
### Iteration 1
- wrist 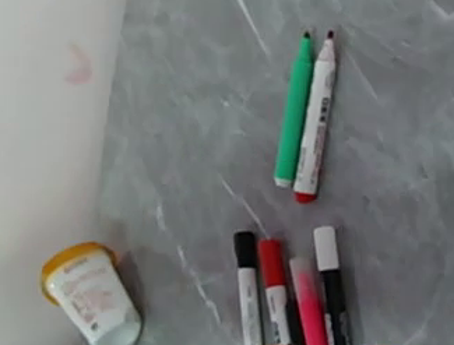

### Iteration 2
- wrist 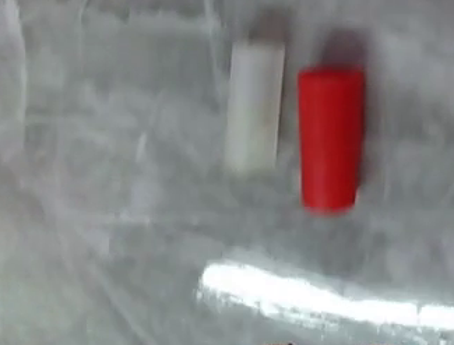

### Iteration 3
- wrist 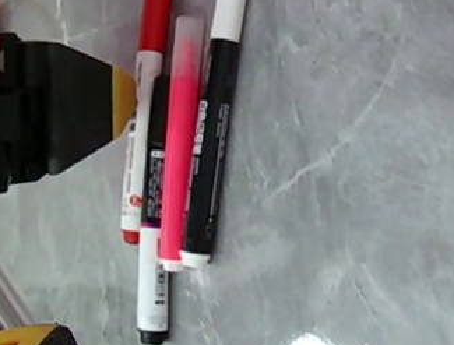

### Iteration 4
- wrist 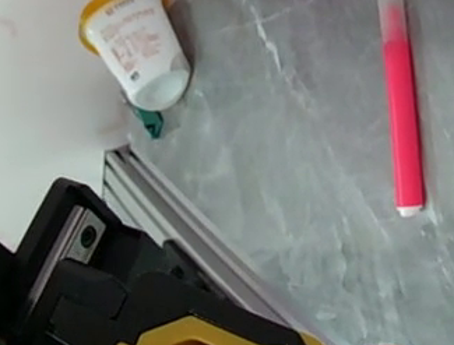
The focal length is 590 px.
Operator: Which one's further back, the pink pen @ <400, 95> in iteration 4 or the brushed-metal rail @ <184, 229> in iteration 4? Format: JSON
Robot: {"estimate": "brushed-metal rail"}
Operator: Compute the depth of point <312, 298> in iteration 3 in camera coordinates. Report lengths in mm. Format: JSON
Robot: {"estimate_mm": 256}
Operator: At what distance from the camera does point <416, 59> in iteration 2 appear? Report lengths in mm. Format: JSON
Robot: {"estimate_mm": 150}
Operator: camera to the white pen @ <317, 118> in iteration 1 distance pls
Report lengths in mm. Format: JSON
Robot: {"estimate_mm": 433}
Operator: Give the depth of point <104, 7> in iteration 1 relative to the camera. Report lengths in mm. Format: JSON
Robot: {"estimate_mm": 806}
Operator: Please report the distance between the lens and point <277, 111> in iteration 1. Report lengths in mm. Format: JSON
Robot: {"estimate_mm": 490}
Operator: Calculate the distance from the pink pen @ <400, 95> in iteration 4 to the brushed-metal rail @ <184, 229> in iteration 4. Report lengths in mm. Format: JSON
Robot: {"estimate_mm": 328}
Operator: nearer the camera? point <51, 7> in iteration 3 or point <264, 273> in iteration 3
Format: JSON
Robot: {"estimate": "point <264, 273> in iteration 3"}
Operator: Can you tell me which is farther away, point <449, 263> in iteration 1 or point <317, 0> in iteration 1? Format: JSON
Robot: {"estimate": "point <317, 0> in iteration 1"}
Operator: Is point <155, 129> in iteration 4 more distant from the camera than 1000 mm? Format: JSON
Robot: {"estimate": false}
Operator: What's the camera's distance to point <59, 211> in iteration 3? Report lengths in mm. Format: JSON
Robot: {"estimate_mm": 404}
